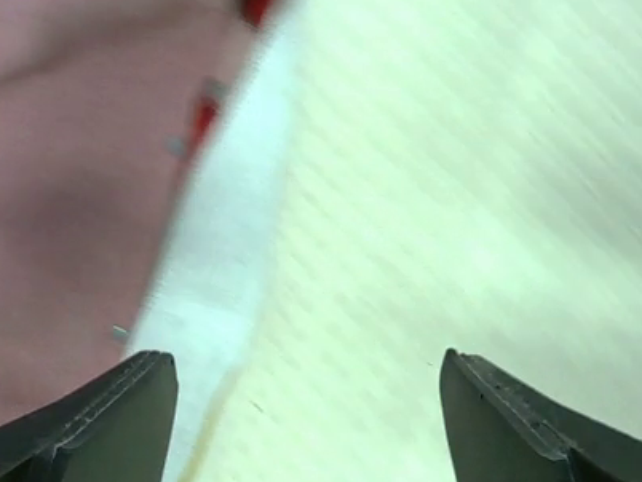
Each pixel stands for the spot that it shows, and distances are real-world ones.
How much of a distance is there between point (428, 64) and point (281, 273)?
0.124 m

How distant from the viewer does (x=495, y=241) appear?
29.8 centimetres

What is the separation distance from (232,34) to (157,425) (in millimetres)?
292

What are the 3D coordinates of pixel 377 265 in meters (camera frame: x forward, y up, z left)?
(0.309, -0.012, -0.028)

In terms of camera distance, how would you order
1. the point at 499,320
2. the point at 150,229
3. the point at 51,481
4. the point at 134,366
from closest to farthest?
the point at 51,481, the point at 134,366, the point at 499,320, the point at 150,229

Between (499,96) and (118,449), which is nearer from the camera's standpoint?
(118,449)

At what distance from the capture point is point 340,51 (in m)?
0.310

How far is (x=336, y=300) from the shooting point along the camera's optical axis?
31.5 centimetres

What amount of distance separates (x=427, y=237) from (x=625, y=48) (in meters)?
0.121

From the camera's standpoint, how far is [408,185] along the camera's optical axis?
30.7 centimetres

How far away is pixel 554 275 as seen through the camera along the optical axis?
0.956ft

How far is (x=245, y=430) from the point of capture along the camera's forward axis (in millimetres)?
331

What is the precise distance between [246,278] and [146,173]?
0.094 meters

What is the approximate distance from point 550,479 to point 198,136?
1.113 ft

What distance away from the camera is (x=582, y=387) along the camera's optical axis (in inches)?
11.38

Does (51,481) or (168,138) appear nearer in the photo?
(51,481)

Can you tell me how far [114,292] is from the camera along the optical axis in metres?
0.424

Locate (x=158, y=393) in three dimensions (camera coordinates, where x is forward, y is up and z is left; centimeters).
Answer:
(13.1, -3.2, 3.4)

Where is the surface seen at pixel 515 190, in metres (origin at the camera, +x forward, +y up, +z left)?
(0.298, 0.023, -0.091)

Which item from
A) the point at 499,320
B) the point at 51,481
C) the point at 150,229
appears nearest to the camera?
the point at 51,481

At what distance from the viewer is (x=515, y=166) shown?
298 mm

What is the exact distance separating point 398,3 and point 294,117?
0.236ft

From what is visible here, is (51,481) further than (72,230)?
No
